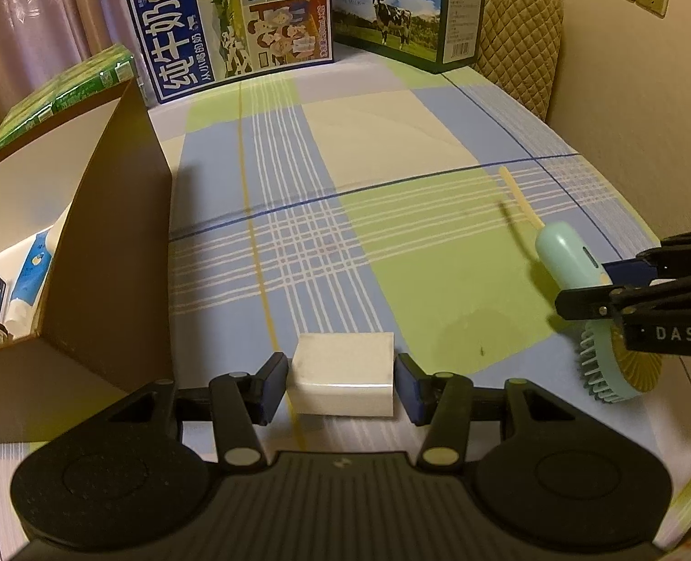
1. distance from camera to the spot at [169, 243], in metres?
0.254m
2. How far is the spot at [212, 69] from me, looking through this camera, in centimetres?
40.0cm
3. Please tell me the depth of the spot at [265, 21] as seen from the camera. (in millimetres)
363mm
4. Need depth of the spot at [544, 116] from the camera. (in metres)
0.730m
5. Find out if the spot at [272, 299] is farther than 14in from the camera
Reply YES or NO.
NO
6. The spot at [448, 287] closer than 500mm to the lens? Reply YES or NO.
YES
